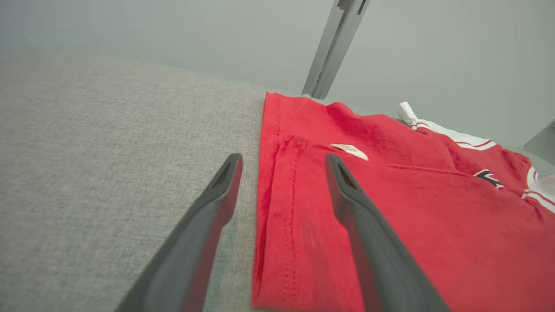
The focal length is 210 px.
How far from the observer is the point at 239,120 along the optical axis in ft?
0.679

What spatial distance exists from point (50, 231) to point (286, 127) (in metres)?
0.175

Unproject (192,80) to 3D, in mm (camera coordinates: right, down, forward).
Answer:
(-102, -77, 245)

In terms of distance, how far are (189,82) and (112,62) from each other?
0.092 m

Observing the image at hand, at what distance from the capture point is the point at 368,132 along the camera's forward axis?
0.222 meters

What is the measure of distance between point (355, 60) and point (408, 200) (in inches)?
19.08

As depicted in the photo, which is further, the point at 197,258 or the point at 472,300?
the point at 472,300

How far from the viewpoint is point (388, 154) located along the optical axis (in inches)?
8.08

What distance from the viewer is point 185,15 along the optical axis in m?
0.452

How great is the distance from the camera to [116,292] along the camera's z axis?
0.290 ft

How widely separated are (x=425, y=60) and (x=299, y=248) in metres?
0.654

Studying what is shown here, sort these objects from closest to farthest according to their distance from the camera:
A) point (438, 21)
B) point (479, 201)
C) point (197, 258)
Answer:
point (197, 258) < point (479, 201) < point (438, 21)

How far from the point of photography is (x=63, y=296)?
0.268 ft

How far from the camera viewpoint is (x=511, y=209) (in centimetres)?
17.7

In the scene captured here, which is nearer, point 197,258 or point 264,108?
point 197,258

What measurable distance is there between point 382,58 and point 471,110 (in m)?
0.397

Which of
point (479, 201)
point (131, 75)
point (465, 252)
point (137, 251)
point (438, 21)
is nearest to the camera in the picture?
point (137, 251)

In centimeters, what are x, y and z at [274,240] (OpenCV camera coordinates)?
(-0.3, 5.4, 11.9)

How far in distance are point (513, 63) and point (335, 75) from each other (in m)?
0.528

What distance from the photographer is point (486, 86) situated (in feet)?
2.029

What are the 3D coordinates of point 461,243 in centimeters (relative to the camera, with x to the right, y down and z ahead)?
(13.2, 7.1, 14.6)

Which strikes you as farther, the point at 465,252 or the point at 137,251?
the point at 465,252

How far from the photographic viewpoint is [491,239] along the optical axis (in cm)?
15.2
